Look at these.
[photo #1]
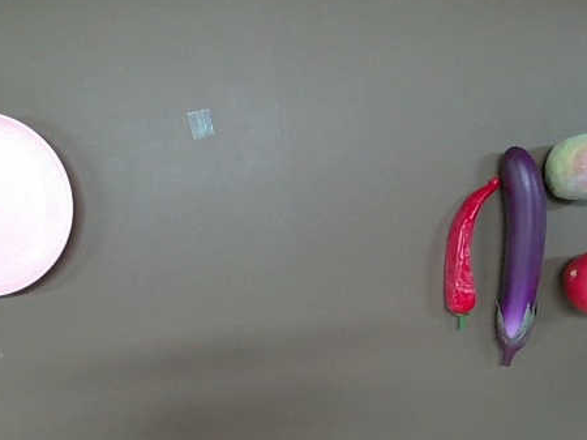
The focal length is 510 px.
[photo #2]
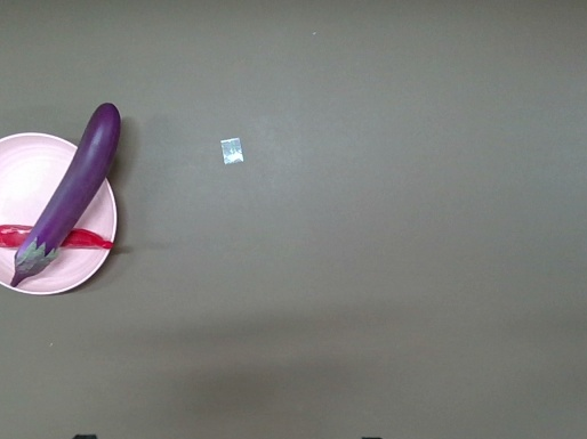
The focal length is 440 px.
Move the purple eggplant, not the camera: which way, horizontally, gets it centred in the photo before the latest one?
left
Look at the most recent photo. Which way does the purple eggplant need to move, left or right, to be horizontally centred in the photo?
right
